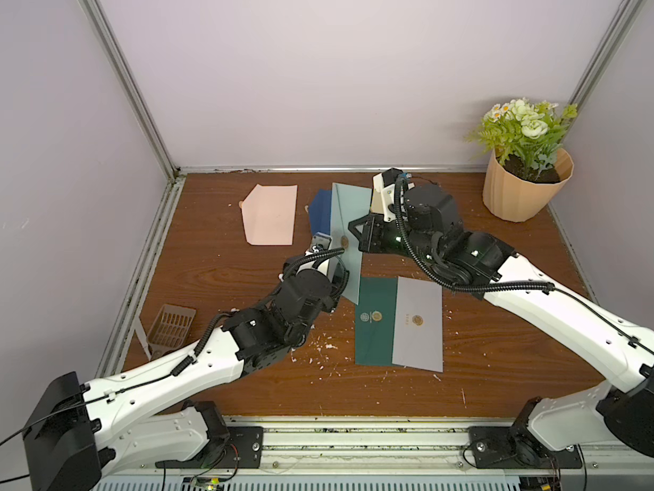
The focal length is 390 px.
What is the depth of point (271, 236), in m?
1.075
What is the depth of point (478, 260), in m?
0.515
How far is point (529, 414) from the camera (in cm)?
65.6
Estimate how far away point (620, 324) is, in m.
0.441
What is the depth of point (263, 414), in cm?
78.8
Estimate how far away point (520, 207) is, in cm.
103.6
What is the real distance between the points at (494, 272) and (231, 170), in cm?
97.1
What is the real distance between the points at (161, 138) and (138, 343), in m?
0.600
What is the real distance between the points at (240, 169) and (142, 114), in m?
0.335
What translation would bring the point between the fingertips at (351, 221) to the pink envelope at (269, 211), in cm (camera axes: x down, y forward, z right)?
-1.0, 40.1, -22.0
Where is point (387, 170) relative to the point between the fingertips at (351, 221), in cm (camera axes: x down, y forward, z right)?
-9.1, -6.4, 5.9
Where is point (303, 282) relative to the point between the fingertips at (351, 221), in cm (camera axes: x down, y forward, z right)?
8.2, -16.2, -7.7
